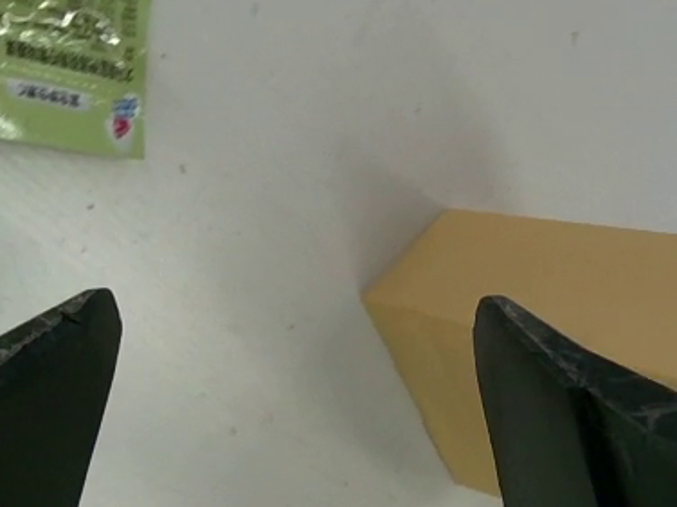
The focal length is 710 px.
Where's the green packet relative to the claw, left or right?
left
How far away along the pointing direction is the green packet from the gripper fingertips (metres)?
around 0.139 m
